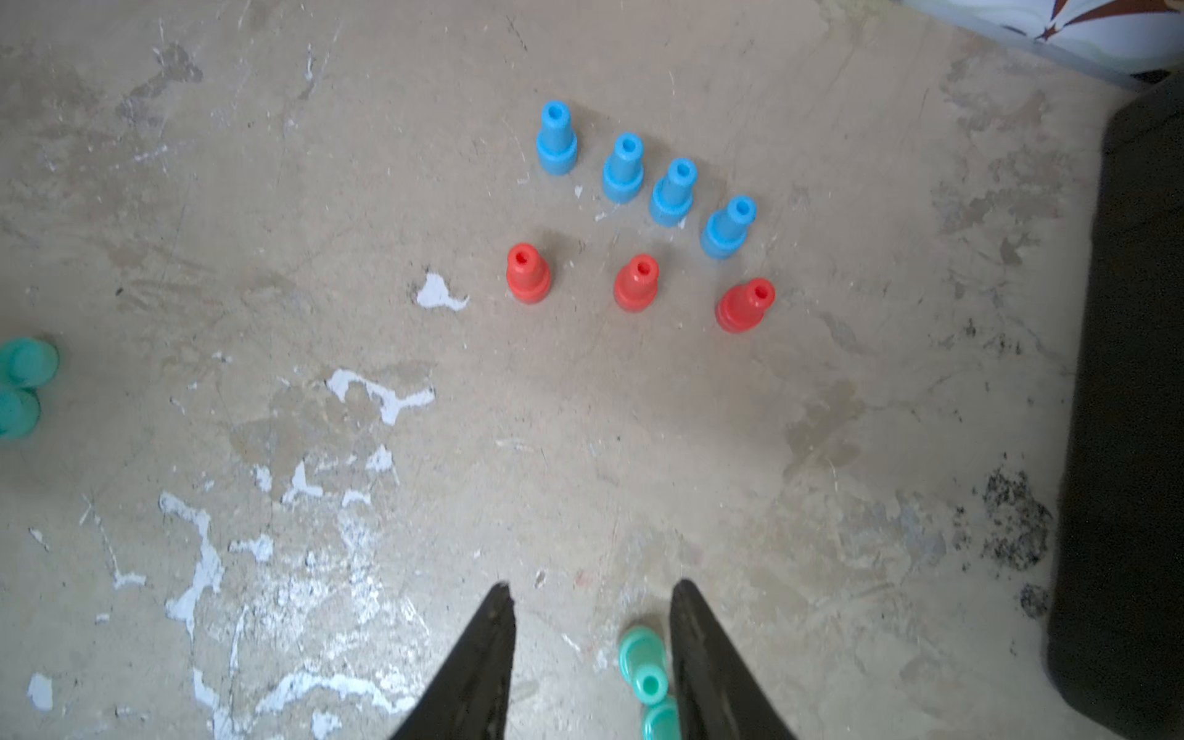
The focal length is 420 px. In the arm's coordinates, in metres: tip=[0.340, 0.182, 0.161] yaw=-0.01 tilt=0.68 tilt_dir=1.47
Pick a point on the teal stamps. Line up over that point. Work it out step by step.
Teal stamps: pixel (643, 666)
Spot straight below the gripper: (572, 519)
Error right in the image ≈ 0.035 m
Error up in the image ≈ -0.060 m
Image right, in the arm's axes = (cos(yaw), sin(yaw)) = (cos(-0.01), sin(-0.01)) = (1.000, -0.010)
Image up, in the arm's axes = (-sin(yaw), cos(yaw)) = (0.010, 1.000)
Move = error right × image right + error up × image up = 0.035 × (1.000, -0.010) + (-0.060) × (0.010, 1.000) = (0.034, -0.060) m
Target = tip + move = (0.340, 0.182) + (0.034, -0.060) = (0.374, 0.122) m
Length of the move = √(0.034² + (-0.060)²) = 0.069 m
Lined up already (within 0.02 m)? 0.069 ≥ 0.02, so no
